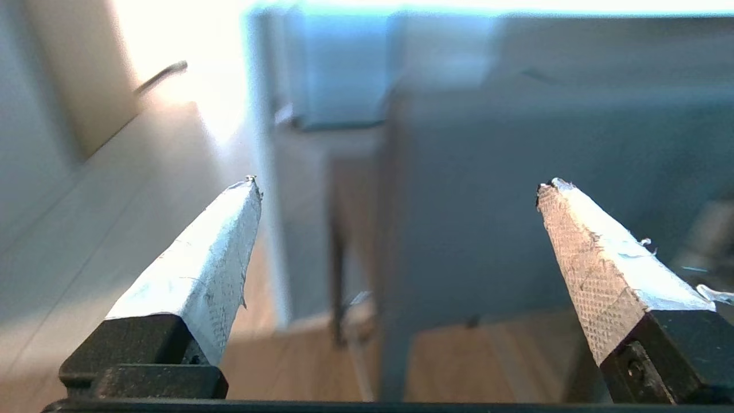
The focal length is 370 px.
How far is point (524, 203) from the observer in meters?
0.357

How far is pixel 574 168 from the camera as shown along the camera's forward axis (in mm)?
344

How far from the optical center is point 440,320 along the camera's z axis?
43.1 centimetres

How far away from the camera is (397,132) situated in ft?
0.970

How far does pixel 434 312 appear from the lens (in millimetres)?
421
